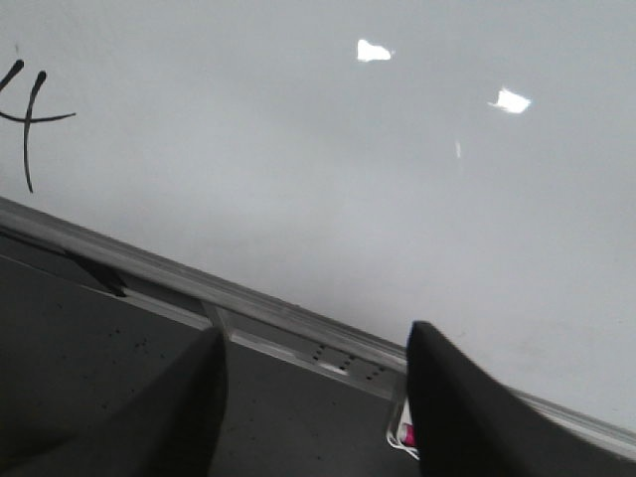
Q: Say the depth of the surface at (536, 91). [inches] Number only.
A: 9.3
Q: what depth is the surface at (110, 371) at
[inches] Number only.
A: 42.1
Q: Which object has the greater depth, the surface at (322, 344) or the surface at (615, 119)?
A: surface at (322, 344)
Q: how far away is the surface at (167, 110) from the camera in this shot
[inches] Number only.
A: 11.1
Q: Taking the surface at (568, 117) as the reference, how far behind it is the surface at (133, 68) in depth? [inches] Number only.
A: 1.5
